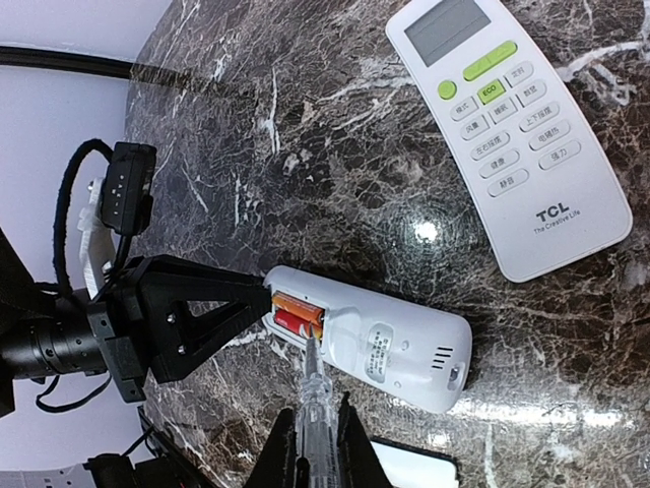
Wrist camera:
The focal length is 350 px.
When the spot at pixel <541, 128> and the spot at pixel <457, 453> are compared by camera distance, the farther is the spot at pixel <457, 453>.
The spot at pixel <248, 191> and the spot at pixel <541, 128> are 21.0 cm apart.
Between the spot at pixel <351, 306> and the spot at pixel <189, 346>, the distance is 10.5 cm.
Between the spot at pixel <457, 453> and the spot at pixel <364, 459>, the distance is 11.6 cm.
